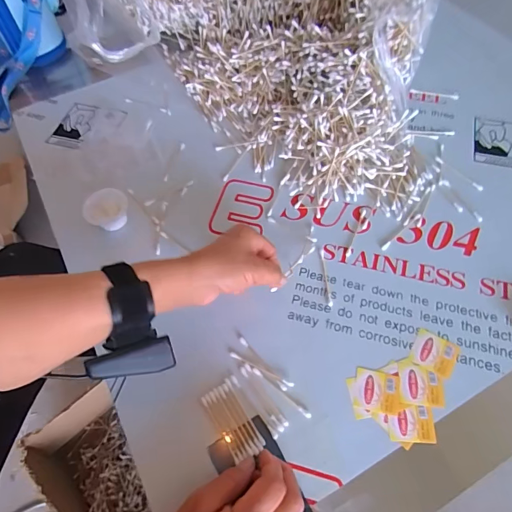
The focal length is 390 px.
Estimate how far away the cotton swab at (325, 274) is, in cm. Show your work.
Opposite edges: (320, 248), (330, 307)
Actual size ≈ 7.0 cm
Apparent size = √((330 - 320)² + (307 - 248)²) = 60 px
Depth = focal length · actual size / apparent size = 390 · 7.0 / 60 = 45.5 cm
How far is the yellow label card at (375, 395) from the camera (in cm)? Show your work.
Opposite edges: (369, 369), (369, 417)
Actual size ≈ 4.8 cm
Apparent size = 417 - 369 = 48 px
Depth = focal length · actual size / apparent size = 390 · 4.8 / 48 = 39.0 cm
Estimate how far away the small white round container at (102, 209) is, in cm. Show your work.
Opposite edges: (82, 208), (127, 208)
Actual size ≈ 5.7 cm
Apparent size = 127 - 82 = 45 px
Depth = focal length · actual size / apparent size = 390 · 5.7 / 45 = 49.4 cm
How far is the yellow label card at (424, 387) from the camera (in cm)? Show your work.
Opposite edges: (417, 365), (417, 405)
Actual size ≈ 4.1 cm
Apparent size = 405 - 365 = 40 px
Depth = focal length · actual size / apparent size = 390 · 4.1 / 40 = 40.0 cm
